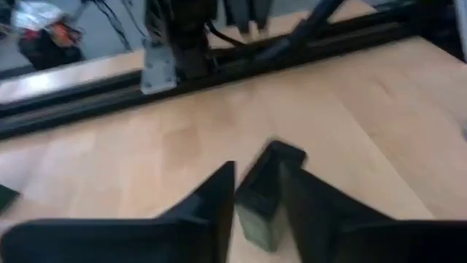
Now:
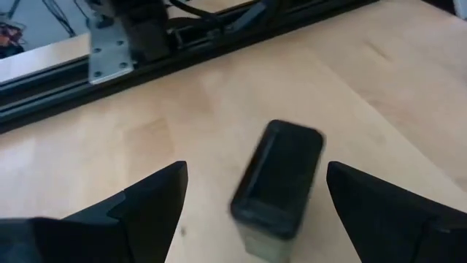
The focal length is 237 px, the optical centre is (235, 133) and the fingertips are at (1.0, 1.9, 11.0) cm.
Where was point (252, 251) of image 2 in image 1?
[247, 234]
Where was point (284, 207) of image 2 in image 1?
[268, 197]
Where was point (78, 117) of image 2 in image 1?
[129, 118]
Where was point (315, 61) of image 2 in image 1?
[327, 92]
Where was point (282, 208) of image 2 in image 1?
[266, 198]
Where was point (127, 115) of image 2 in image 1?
[167, 120]
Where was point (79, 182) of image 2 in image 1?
[126, 169]
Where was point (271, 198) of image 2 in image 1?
[262, 191]
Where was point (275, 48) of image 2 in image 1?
[294, 77]
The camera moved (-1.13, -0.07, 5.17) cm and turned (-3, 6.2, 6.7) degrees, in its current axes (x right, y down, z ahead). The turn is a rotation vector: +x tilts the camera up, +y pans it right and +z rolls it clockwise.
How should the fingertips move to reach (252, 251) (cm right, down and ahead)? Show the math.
Match in image 1: (247, 234)
Lens distortion: small
Corrected for the turn = (247, 234) rotated by (3, -6.2, -6.7) degrees = (232, 219)
Shift in y = 219 − 251 = -32 px
Pixels from centre = 219 − 133 = 86 px
Depth = (focal length × move down − pixels from centre × move ahead) ÷ shift = (237 × (-0.07) − 86 × 5.17) ÷ (-32) = (-16.59 − 444.62) ÷ (-32) = -461.21 ÷ (-32) = 14.4 cm
Right of the camera = (x − centre x) × depth ÷ focal length = (252 − 235) × 14.4 ÷ 237 = 1.0 cm
Down from the camera = (y − centre y) × depth ÷ focal length = (251 − 133) × 14.4 ÷ 237 = 7.2 cm
From the fingertips = (right, down, depth) − fingertips = (1.0, 7.2, 14.4) − (1.0, 1.9, 11.0) = (0.0, 5.3, 3.4) cm
If I closed now, would that point be between the fingertips? no
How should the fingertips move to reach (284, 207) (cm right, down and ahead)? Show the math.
Match in image 1: (268, 197)
Lens distortion: small
Corrected for the turn = (268, 197) rotated by (3, -6.2, -6.7) degrees = (248, 181)
Shift in x = 248 − 284 = -36 px
Pixels from centre = 248 − 235 = 13 px
Depth = (focal length × move right − pixels from centre × move ahead) ÷ shift = (237 × (-1.13) − 13 × 5.17) ÷ (-36) = (-267.81 − 67.21) ÷ (-36) = -335.02 ÷ (-36) = 9.3 cm
Right of the camera = (x − centre x) × depth ÷ focal length = (284 − 235) × 9.3 ÷ 237 = 1.9 cm
Down from the camera = (y − centre y) × depth ÷ focal length = (207 − 133) × 9.3 ÷ 237 = 2.9 cm
From the fingertips = (right, down, depth) − fingertips = (1.9, 2.9, 9.3) − (1.0, 1.9, 11.0) = (0.9, 1.0, -1.7) cm
If I closed now, would that point be between the fingertips? yes
